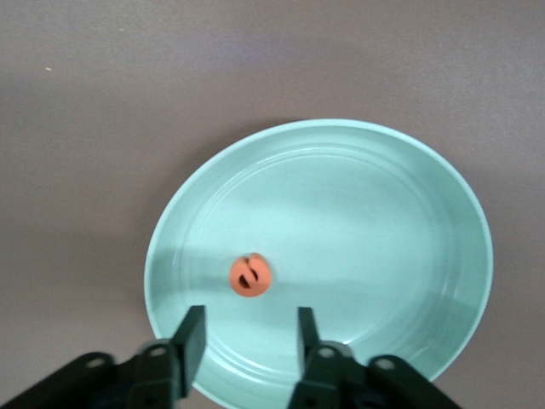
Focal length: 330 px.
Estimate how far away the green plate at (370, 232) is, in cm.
18.2
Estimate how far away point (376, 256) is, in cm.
20.6
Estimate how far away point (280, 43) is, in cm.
17.1
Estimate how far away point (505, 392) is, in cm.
25.1
